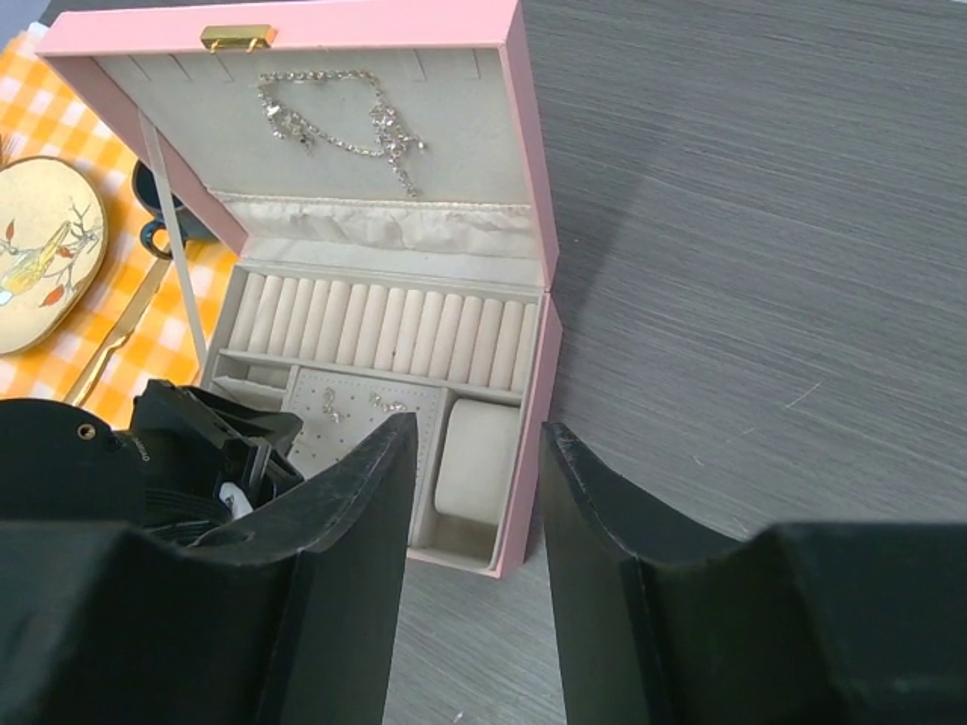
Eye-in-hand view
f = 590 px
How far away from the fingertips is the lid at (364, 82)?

approx. 19.0 cm

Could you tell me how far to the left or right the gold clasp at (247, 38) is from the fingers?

9.3 cm to the left

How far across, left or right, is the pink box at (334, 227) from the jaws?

9.5 cm to the left

